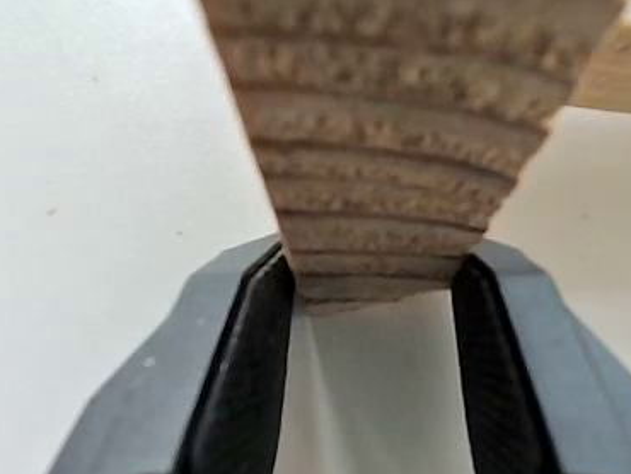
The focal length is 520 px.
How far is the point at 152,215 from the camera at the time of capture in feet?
0.32

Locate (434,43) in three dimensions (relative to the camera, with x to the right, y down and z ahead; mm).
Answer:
(11, -18, 48)

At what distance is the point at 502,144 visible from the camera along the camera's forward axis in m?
0.06

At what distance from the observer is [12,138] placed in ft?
0.34

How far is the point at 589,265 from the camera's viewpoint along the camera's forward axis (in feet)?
0.31

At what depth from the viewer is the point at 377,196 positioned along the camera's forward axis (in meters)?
0.06

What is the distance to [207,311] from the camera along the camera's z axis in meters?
0.07

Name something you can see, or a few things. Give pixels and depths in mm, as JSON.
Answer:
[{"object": "end grain", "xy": [401, 87], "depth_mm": 52}]

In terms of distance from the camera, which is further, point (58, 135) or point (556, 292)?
point (58, 135)

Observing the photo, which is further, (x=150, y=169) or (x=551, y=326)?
(x=150, y=169)

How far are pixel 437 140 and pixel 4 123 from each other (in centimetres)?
8.8

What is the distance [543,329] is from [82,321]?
0.233 ft

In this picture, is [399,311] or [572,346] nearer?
[572,346]

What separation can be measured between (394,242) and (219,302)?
2.6cm

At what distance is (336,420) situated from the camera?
0.09m

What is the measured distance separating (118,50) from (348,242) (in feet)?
0.23

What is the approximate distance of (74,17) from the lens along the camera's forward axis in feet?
0.38

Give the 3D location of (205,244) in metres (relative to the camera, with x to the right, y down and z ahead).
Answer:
(-0.019, 0.001, 0.095)
